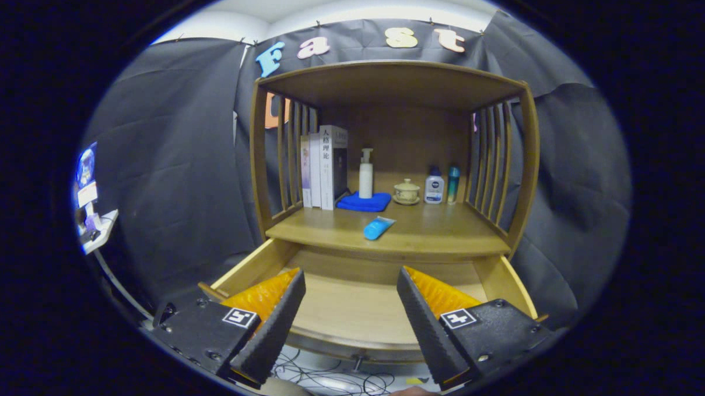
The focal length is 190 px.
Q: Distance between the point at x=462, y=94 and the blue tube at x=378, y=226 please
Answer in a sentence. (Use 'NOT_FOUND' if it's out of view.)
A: I'd say 42.8cm.
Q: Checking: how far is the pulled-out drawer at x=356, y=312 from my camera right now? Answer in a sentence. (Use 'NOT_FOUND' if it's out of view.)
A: It's roughly 29.3cm from the lens.
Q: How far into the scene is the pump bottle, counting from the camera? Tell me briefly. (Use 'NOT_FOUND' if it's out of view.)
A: Roughly 59.5cm from the viewpoint.
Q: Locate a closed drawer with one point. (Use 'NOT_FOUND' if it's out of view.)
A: NOT_FOUND
